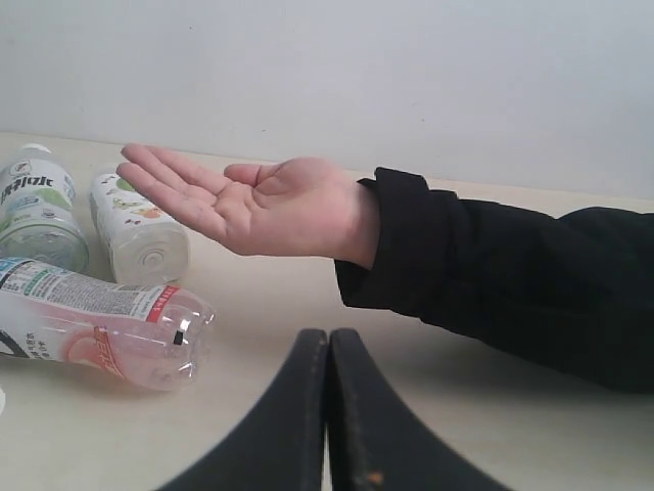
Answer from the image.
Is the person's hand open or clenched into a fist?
The hand is open, with the palm facing upward.
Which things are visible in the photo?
The photo shows several bottles, a person's hand and sleeved arm, a pale surface, a plain wall and a dark gripper.
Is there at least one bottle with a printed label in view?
Yes, there is at least one bottle with a printed label in view.
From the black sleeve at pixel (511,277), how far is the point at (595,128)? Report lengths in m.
0.410 m
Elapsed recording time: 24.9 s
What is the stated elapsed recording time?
The stated elapsed recording time is 24.9 s.
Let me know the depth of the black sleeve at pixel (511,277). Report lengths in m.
0.285 m
